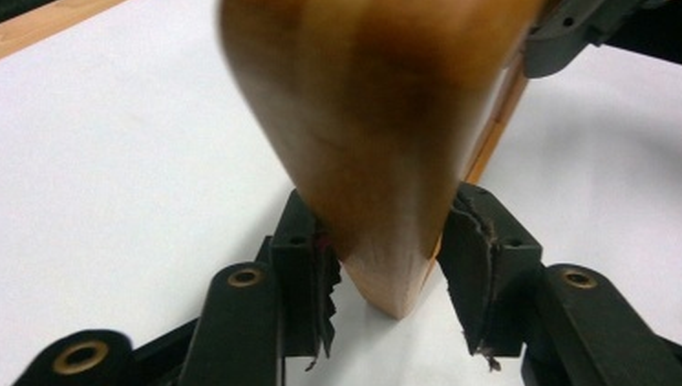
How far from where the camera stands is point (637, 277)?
0.650 ft

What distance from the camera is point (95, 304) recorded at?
17.5 cm

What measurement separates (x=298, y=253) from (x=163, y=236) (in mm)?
151

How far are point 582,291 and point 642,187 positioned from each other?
236mm

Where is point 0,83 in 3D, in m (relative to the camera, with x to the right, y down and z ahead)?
(-0.232, -0.075, 0.277)

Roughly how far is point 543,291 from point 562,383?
0.57 inches

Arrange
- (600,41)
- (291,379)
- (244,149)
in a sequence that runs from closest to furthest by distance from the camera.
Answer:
1. (600,41)
2. (291,379)
3. (244,149)

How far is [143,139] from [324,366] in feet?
0.580

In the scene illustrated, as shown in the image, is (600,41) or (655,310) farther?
(655,310)

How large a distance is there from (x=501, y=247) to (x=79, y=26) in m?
0.392

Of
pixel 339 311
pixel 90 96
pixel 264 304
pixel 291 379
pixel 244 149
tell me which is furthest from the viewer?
pixel 90 96

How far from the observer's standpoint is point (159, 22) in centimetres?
34.8

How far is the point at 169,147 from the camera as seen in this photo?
0.244 m

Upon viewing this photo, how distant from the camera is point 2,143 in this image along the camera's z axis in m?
0.239

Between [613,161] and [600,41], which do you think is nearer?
[600,41]

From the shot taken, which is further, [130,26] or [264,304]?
[130,26]

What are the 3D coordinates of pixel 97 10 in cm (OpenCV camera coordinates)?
(-23.6, -17.7, 39.2)

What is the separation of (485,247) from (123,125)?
252 mm

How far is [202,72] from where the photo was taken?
0.987ft

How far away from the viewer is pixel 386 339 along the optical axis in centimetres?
17.0

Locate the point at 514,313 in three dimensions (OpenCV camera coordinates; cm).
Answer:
(3.2, 2.3, 7.2)

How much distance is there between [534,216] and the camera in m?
0.223

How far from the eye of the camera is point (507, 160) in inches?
10.01
